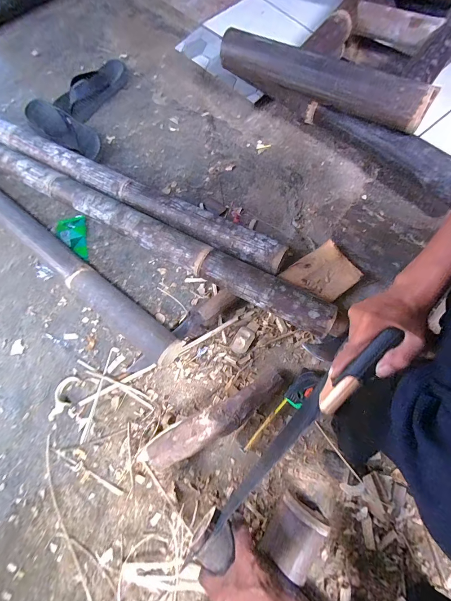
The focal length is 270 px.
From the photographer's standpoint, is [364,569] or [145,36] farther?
[145,36]

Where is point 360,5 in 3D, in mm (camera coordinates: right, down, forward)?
(305, -669, 609)

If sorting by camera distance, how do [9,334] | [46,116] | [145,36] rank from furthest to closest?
[145,36]
[46,116]
[9,334]

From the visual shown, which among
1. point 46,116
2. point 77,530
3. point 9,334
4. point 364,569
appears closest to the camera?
point 364,569

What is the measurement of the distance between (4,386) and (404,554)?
81.9cm

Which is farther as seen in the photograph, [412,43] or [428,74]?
[412,43]

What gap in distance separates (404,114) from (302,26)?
0.584m

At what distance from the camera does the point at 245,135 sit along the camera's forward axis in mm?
765

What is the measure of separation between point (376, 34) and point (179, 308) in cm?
80.7

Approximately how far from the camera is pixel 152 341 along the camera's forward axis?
52.2 cm

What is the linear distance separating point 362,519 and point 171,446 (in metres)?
0.353

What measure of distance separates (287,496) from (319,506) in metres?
0.077

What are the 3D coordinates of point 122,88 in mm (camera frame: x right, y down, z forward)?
(-328, -679, 859)

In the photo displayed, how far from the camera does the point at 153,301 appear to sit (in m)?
0.634

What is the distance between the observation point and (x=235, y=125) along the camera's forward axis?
78.1 centimetres

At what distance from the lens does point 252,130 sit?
0.764m

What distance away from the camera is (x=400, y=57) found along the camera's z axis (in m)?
0.669

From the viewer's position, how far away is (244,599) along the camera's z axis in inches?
13.31

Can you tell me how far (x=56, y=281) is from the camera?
658mm

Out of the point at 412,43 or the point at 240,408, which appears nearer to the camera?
the point at 240,408

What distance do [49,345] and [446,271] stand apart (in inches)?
29.02

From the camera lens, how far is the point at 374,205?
2.160 feet

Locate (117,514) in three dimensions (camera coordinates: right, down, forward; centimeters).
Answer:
(-19.9, 39.6, 49.6)
